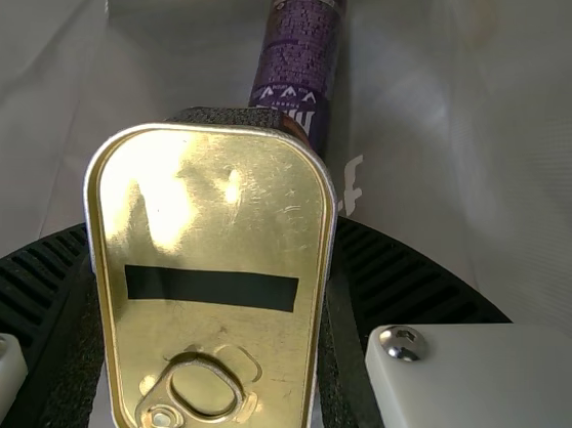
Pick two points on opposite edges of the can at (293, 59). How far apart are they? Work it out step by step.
Physical size ~ 4.9 cm
Opposite edges: (261, 54), (335, 66)
Size in pixels = sqrt((335 - 261)**2 + (66 - 54)**2) = 75 px
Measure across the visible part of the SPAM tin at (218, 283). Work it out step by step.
Physical size ~ 5.3 cm
Opposite edges: (97, 283), (325, 283)
Size in pixels = 325 - 97 = 228 px
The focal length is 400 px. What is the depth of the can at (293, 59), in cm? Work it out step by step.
Distance = focal length * physical size / size in pixels = 400 * 4.9 / 75 = 26.1 cm
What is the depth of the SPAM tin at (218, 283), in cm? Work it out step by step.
Distance = focal length * physical size / size in pixels = 400 * 5.3 / 228 = 9.3 cm
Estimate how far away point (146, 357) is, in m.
0.100
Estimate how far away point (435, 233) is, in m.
0.245
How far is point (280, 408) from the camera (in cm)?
10.2
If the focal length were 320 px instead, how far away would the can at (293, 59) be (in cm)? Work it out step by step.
Distance = focal length * physical size / size in pixels = 320 * 4.9 / 75 = 20.9 cm
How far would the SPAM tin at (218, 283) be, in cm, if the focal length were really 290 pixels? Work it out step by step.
Distance = focal length * physical size / size in pixels = 290 * 5.3 / 228 = 6.7 cm
